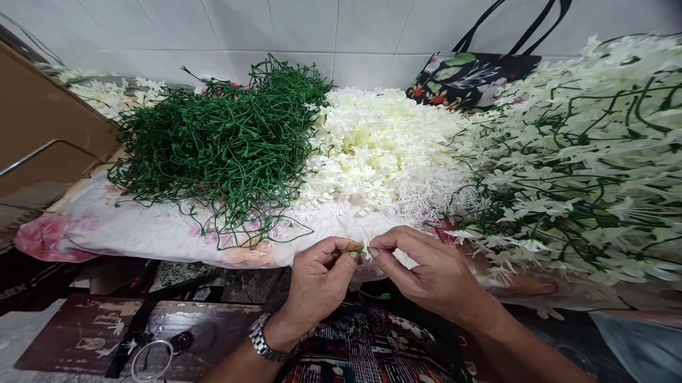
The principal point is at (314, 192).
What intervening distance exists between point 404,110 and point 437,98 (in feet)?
0.686

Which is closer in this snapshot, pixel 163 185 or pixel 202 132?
pixel 202 132

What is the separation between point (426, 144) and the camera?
32.0cm

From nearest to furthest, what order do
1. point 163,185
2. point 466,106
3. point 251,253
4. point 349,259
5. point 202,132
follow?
1. point 349,259
2. point 251,253
3. point 202,132
4. point 163,185
5. point 466,106

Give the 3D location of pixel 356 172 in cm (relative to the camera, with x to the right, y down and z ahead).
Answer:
(6.5, -4.0, 26.1)

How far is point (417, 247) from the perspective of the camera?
0.468 ft

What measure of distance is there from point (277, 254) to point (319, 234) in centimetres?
6.7

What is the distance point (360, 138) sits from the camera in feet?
0.957

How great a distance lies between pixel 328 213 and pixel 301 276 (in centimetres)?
12.9

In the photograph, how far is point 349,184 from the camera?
10.19 inches

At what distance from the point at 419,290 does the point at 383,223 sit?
12.8 centimetres

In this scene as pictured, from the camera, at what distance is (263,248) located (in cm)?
23.4

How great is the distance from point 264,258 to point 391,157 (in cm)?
27.4

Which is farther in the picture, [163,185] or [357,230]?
[163,185]

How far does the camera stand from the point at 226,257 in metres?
0.229

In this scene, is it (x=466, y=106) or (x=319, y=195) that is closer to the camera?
(x=319, y=195)

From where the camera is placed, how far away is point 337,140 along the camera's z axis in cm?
28.5

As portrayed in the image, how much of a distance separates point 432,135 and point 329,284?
378 millimetres

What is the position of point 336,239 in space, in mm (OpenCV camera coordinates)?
(24, 67, 179)

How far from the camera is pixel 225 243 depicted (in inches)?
9.47

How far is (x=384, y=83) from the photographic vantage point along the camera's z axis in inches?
19.95

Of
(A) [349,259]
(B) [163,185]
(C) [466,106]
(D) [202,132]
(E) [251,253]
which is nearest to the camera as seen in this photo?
(A) [349,259]

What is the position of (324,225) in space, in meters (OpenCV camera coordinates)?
(0.014, 0.067, 0.252)
